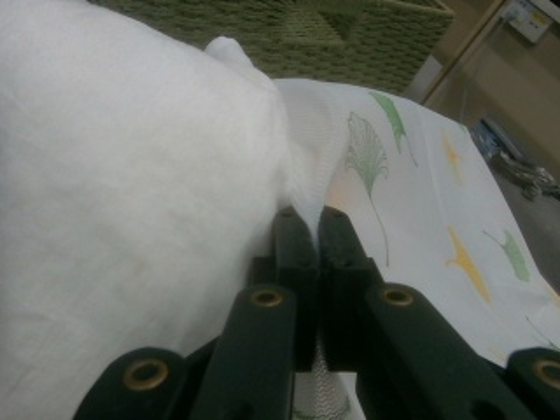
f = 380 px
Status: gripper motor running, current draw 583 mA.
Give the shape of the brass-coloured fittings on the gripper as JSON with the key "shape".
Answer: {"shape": "round"}
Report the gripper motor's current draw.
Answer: The gripper motor is drawing 583 mA.
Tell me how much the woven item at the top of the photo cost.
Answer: The photo doesn't show what the woven item cost, so I can't tell.
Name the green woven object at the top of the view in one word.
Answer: Basket
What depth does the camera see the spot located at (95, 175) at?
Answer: 0.093 m
